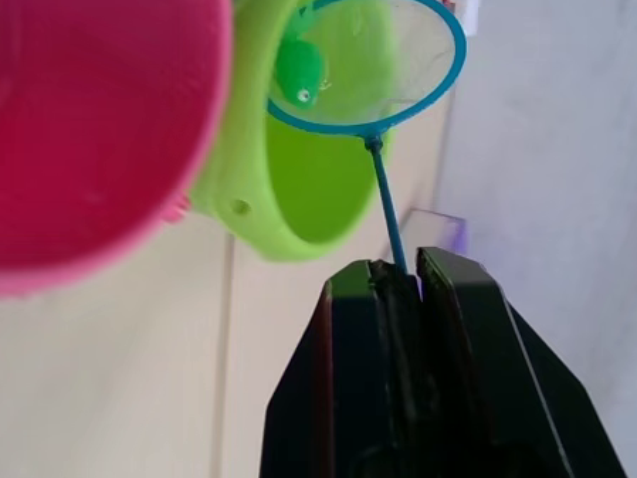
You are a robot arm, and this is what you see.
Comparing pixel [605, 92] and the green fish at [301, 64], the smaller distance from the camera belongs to the green fish at [301, 64].
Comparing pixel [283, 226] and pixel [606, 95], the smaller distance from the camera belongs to pixel [283, 226].
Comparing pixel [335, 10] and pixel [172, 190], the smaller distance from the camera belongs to pixel [172, 190].
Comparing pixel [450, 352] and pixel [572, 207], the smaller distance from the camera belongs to pixel [450, 352].
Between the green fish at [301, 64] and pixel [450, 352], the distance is 5.6 in.
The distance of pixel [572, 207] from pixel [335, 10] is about 22.0 in.
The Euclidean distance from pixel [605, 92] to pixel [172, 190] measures 23.7 in.
